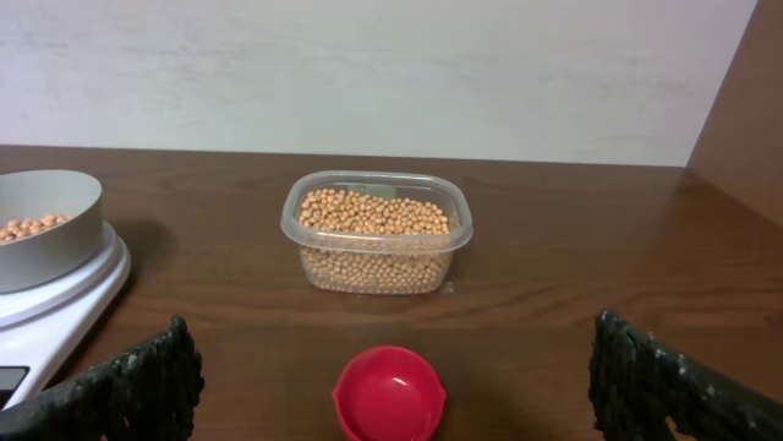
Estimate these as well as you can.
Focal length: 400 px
Comparing distances from the fingertips to the red scoop and to the bowl at (39, 191), the shorter one belongs to the red scoop.
